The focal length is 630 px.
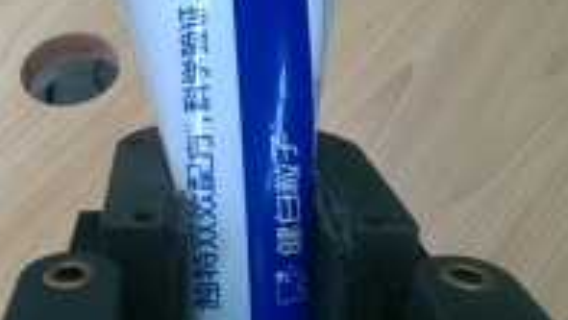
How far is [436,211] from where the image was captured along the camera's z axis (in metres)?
0.264

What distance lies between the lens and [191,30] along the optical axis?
0.300ft

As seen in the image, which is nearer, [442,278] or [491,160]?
[442,278]

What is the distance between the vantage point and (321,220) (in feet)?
0.300

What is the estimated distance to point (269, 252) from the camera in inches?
3.51

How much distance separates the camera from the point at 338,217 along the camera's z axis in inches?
3.43

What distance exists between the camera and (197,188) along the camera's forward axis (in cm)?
9.0

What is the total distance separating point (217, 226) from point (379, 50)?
0.793ft

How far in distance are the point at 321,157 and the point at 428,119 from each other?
19.7 cm

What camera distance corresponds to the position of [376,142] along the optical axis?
0.282 m

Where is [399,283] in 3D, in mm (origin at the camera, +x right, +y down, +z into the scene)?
(15, 16, 84)

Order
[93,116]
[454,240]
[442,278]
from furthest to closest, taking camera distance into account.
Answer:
[93,116] → [454,240] → [442,278]

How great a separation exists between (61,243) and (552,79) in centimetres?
23.3

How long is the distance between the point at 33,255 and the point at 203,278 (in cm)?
17.5

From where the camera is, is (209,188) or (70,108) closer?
(209,188)

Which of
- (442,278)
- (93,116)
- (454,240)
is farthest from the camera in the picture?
(93,116)

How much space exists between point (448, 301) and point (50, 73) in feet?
0.903

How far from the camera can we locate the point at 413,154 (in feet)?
0.918

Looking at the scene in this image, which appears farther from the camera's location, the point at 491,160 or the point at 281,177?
the point at 491,160

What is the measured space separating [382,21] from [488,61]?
5.4 cm

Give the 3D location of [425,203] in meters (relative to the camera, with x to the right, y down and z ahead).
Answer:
(0.056, 0.018, 0.266)

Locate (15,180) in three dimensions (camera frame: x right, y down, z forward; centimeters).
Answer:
(-11.6, 0.9, 25.8)

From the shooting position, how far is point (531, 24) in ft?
1.089
